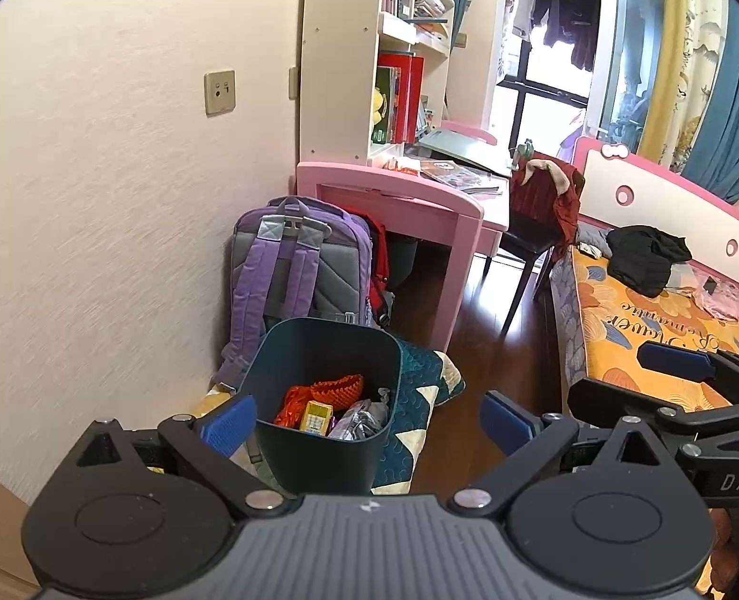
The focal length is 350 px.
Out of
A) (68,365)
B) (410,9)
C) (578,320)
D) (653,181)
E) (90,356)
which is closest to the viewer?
(68,365)

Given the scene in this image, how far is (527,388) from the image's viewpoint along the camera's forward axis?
4.498 ft

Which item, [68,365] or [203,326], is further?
[203,326]

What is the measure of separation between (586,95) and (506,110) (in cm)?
87.4

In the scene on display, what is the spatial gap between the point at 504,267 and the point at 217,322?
71.35 inches

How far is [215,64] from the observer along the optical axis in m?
0.521

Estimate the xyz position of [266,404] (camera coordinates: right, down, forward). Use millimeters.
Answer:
(-180, 182, 581)

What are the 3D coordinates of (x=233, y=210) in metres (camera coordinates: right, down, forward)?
(-0.306, -0.204, 0.740)

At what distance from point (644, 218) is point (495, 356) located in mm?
1188

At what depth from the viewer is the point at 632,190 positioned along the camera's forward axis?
4.791 ft

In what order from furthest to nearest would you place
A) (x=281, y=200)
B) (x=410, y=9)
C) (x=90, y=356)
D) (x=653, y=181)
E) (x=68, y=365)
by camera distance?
(x=653, y=181), (x=410, y=9), (x=281, y=200), (x=90, y=356), (x=68, y=365)

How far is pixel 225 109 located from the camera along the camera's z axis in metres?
0.600

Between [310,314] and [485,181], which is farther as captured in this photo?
[485,181]

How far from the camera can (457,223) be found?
826mm

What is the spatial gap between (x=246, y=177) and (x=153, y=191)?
0.269 metres

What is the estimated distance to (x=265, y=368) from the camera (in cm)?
56.2

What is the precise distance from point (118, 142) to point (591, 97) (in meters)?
2.157

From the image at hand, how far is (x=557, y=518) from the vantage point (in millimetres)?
46

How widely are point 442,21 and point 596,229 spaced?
1.364 metres

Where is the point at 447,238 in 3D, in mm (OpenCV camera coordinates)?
(197, -158, 879)

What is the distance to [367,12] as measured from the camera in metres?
0.624

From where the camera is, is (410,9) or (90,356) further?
(410,9)

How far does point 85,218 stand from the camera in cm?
38.7
